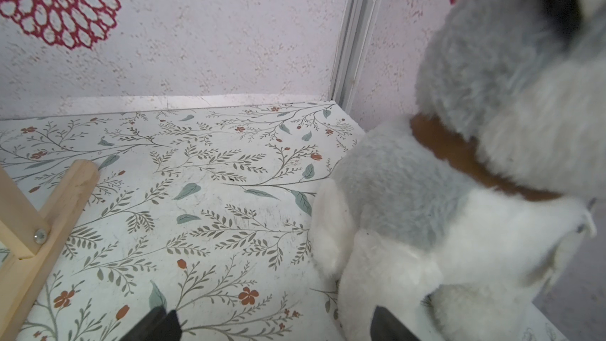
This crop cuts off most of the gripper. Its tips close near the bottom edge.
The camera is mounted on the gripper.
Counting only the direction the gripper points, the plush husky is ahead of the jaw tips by 35 mm.
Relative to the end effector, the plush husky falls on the right.
